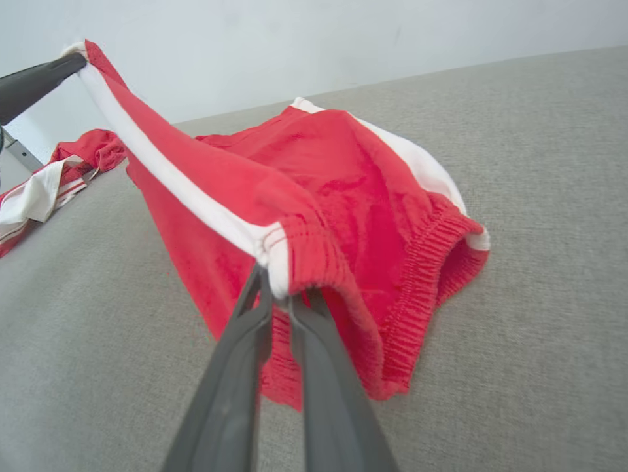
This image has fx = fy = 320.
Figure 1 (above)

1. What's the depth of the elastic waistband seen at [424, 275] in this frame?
6.5 inches
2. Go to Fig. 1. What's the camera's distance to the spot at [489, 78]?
12.6 inches
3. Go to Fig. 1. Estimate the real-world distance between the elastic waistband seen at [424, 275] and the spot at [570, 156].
5.4 inches
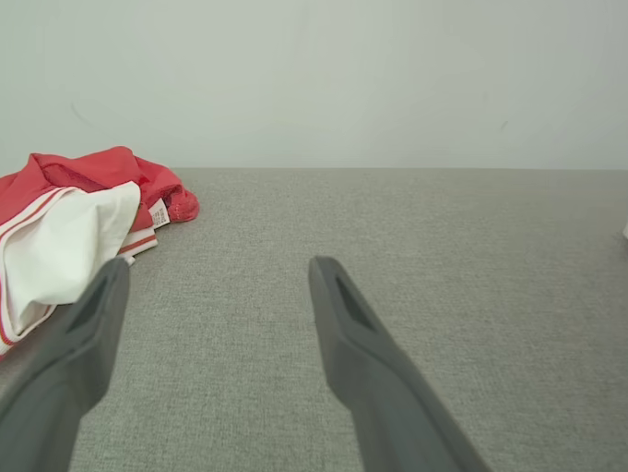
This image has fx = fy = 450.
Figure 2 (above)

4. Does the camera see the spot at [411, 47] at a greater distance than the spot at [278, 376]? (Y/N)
Y
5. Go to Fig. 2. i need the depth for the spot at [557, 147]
26.6 inches
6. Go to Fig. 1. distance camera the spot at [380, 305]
6.7 inches
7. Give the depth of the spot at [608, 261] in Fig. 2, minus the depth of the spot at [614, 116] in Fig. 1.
4.4 inches
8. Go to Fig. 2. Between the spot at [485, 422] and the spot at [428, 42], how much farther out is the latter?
14.8 inches
